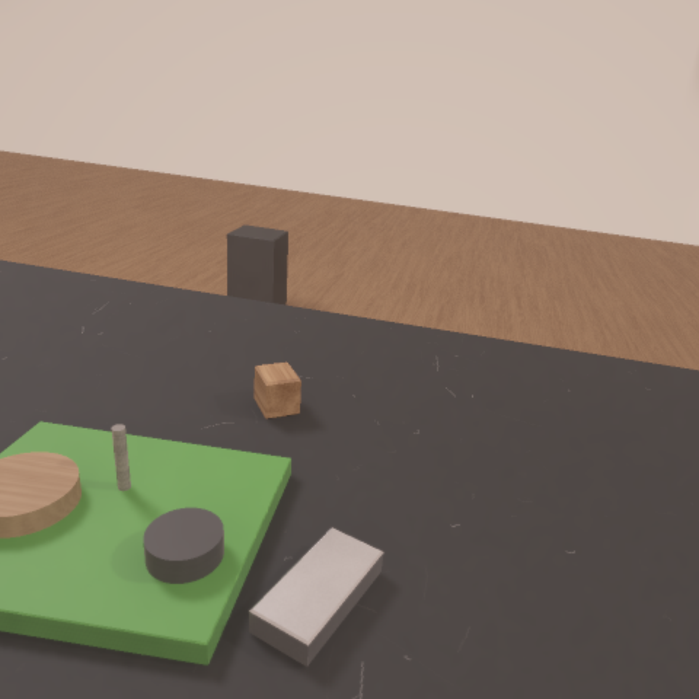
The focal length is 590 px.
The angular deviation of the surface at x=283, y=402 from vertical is 0 degrees.
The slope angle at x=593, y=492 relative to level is 0 degrees.
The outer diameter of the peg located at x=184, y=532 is 3 cm.
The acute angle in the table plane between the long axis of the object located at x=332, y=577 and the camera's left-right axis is 58 degrees.
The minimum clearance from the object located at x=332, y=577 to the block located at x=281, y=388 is 11 cm.
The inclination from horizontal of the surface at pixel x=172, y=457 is 0 degrees.
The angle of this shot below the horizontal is 25 degrees.
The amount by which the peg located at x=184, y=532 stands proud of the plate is 1 cm.
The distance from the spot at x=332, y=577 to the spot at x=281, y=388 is 14 cm.
